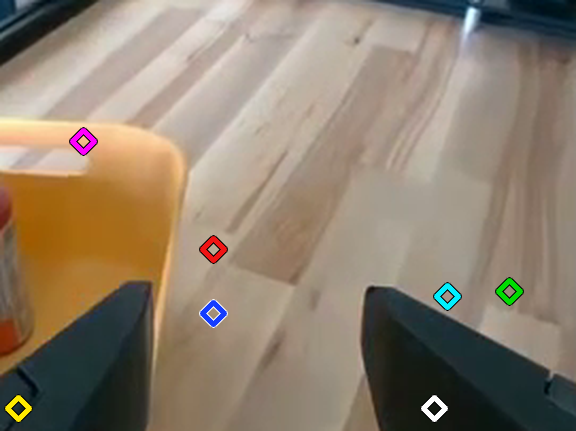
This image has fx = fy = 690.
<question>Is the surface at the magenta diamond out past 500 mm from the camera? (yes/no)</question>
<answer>No</answer>
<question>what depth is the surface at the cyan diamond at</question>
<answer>Approx. 359 mm</answer>
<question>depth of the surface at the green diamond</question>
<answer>Approx. 366 mm</answer>
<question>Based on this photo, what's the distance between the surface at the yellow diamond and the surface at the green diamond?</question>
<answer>Approx. 333 mm</answer>
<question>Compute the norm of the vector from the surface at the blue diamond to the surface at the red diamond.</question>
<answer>Approx. 46 mm</answer>
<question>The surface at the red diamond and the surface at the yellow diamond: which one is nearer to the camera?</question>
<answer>The surface at the yellow diamond</answer>
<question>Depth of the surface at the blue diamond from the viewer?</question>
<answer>Approx. 334 mm</answer>
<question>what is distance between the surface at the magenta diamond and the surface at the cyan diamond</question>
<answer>Approx. 195 mm</answer>
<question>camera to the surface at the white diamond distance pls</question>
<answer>Approx. 86 mm</answer>
